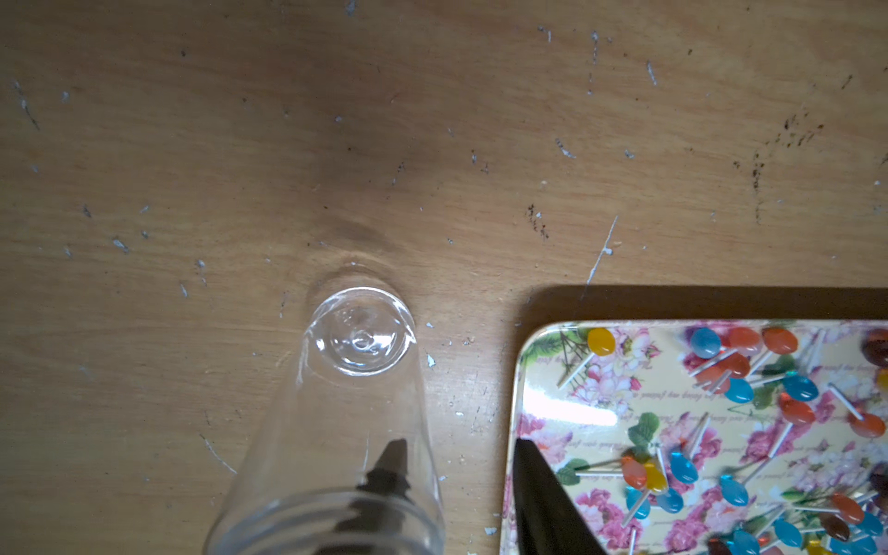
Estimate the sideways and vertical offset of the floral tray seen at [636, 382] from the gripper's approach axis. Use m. Right 0.107 m and down 0.045 m
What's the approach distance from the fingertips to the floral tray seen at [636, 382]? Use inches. 3.0 in
